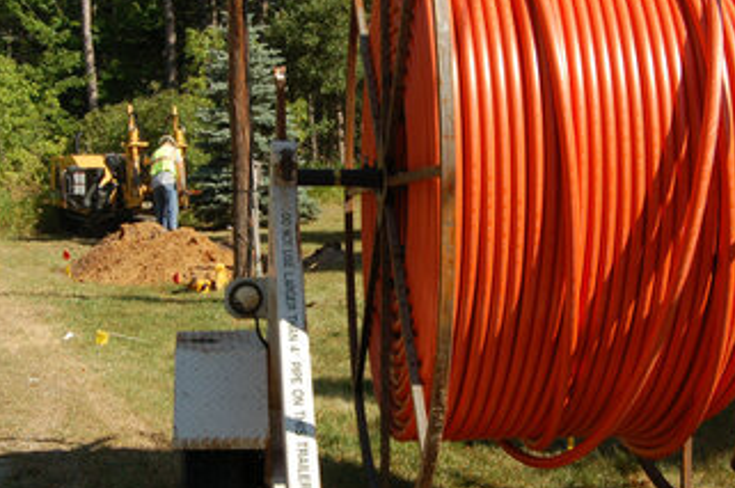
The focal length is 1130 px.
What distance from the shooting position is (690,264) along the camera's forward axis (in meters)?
3.55

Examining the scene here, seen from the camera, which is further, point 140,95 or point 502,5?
point 140,95

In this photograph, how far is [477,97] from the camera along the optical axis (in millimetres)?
3471

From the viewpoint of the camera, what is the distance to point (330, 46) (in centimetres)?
3234

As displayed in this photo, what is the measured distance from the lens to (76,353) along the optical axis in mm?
9520

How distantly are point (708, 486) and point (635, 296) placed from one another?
251 centimetres

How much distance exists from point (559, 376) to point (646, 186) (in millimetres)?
671

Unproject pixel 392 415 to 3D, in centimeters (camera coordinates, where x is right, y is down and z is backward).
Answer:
(10, 69, -455)

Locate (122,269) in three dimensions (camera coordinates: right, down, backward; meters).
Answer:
(-3.25, 0.33, -14.94)

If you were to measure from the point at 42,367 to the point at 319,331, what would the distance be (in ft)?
8.10

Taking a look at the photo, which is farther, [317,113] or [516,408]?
[317,113]

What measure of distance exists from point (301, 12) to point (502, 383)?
29.7m

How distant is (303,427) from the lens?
3.58m

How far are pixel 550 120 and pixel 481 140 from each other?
0.78 feet

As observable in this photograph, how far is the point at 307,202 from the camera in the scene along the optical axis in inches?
818

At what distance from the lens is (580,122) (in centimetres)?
350

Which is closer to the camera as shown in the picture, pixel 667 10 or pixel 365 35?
pixel 667 10

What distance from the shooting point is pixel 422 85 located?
396 cm

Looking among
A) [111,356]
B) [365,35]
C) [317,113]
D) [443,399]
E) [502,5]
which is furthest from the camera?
[317,113]

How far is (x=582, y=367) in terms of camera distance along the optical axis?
372cm

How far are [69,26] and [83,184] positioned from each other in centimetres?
2447

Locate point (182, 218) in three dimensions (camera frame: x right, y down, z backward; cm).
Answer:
(-365, -50, -2213)

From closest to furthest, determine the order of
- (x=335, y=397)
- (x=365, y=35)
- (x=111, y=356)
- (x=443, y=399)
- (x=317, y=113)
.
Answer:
(x=443, y=399) < (x=365, y=35) < (x=335, y=397) < (x=111, y=356) < (x=317, y=113)
